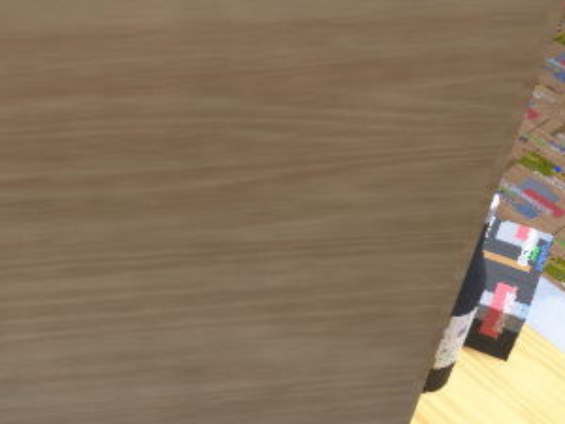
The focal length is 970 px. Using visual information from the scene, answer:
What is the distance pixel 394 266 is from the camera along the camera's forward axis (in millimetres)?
466

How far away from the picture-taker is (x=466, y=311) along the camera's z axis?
2.880ft

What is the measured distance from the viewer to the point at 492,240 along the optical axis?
102.5cm

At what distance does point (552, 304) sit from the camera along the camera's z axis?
106.3cm

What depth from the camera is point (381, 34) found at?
1.218ft

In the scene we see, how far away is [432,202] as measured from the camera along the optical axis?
44.1 cm
